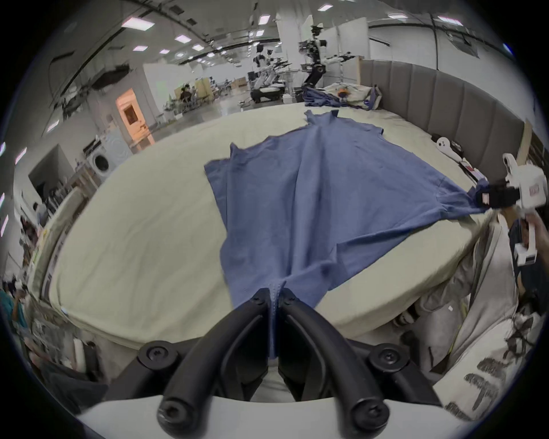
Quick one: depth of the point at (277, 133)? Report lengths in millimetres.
522 mm.
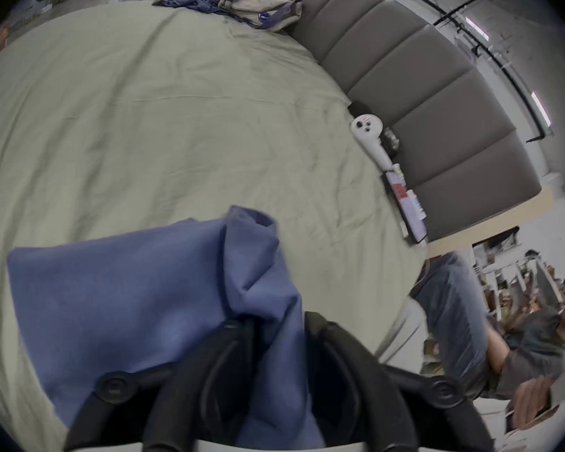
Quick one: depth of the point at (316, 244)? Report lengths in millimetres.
200 mm.
